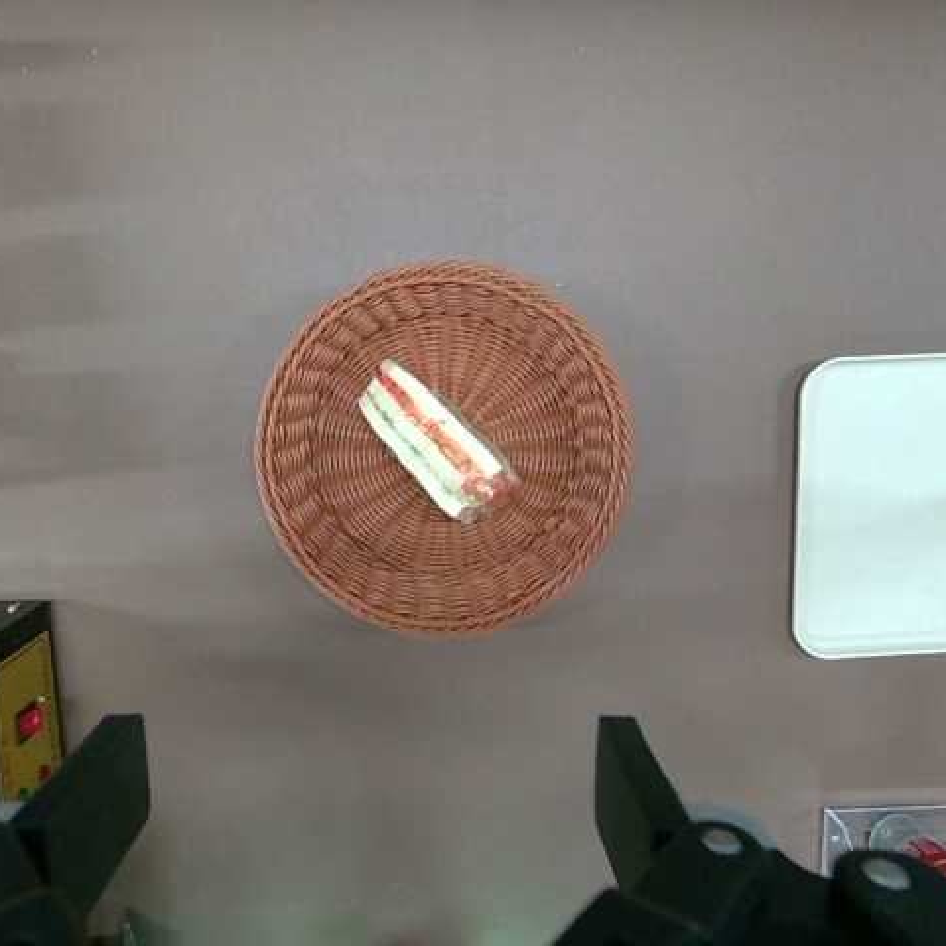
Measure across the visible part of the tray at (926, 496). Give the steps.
Physical size: about 25.6 cm
Opposite edges: (926, 355), (926, 651)
Apparent size = 651 - 355 = 296 px
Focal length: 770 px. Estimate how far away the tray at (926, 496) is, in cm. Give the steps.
Depth = focal length * physical size / apparent size = 770 * 25.6 / 296 = 66.6 cm
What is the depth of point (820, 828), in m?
0.695
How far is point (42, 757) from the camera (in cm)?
62.6
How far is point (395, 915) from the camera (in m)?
0.692
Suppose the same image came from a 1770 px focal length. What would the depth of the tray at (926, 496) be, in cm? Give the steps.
Depth = focal length * physical size / apparent size = 1770 * 25.6 / 296 = 153.1 cm
